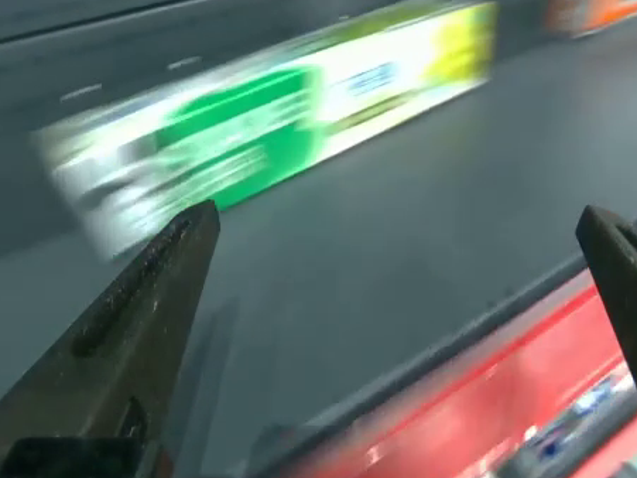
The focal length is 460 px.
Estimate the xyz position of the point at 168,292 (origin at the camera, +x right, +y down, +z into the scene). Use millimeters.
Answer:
(-31, 11, 100)

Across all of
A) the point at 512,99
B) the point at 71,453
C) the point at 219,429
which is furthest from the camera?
the point at 512,99

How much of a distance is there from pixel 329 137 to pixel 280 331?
109 millimetres

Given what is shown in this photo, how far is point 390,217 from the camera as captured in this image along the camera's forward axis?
19.5 cm

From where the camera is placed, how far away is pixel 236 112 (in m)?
0.202

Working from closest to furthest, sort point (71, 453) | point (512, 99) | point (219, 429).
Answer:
point (71, 453) → point (219, 429) → point (512, 99)

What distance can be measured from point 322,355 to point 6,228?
18.5cm

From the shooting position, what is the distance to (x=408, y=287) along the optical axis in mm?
166

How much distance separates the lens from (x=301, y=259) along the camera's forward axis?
186mm

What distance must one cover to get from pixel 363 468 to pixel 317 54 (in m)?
0.175

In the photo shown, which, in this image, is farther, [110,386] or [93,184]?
[93,184]

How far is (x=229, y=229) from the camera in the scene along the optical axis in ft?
0.684

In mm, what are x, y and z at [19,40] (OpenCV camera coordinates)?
(-154, -103, 253)

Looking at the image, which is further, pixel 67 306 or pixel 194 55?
pixel 194 55

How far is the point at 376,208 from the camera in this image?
0.200 meters

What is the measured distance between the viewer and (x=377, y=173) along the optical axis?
0.219 metres

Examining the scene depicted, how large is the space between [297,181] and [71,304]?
10.9 cm

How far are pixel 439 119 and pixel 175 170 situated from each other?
0.137 metres

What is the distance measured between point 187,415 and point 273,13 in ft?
0.862

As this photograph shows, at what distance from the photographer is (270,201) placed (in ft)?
0.713

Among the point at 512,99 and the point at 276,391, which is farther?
the point at 512,99

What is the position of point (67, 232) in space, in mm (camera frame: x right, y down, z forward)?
(-119, -3, 231)

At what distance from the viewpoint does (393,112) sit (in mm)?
246
